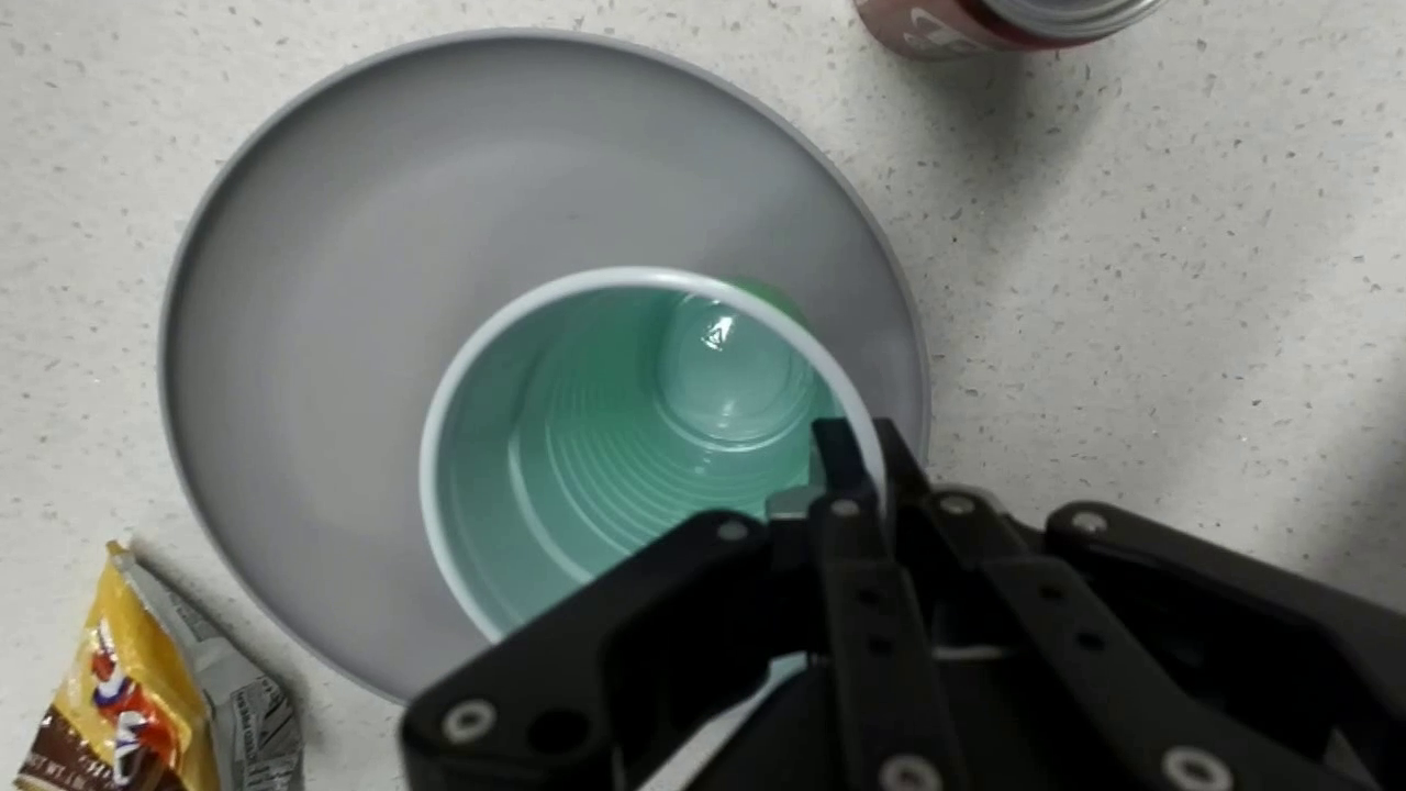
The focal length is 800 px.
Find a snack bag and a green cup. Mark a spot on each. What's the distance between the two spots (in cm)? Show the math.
Snack bag: pixel (168, 717), depth: about 28.5 cm
Green cup: pixel (637, 388), depth: about 24.7 cm
Difference in the image plane: about 20.6 cm
Depth difference = 28.5 - 24.7 = 3.8 cm
Distance = sqrt(difference in the image plane^2 + depth difference^2) = sqrt(20.6^2 + 3.8^2) = 20.9 cm
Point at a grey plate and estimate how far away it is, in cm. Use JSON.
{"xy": [510, 157], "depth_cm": 26.0}
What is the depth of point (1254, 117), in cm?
26.4
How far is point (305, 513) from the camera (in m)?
0.30
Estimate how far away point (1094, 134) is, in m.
0.27
